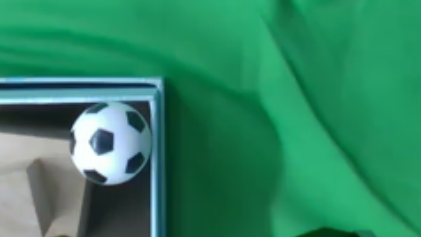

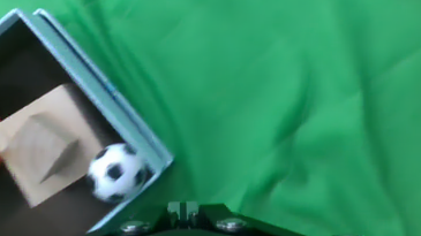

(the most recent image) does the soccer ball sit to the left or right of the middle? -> left
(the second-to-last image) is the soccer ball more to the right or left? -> left
